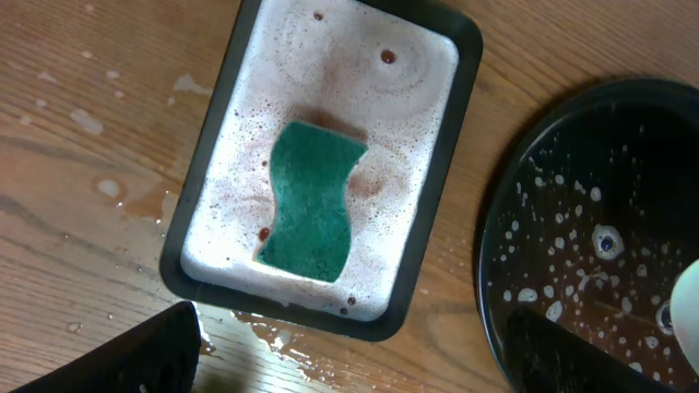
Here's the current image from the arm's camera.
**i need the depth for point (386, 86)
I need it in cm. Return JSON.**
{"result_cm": 30.3}

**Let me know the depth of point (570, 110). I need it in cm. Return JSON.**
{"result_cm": 33.5}

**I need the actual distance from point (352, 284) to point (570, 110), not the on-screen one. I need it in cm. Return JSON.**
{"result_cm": 26.2}

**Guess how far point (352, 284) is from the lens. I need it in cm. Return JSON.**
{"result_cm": 29.9}

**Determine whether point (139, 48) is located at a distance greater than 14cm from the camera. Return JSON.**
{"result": true}

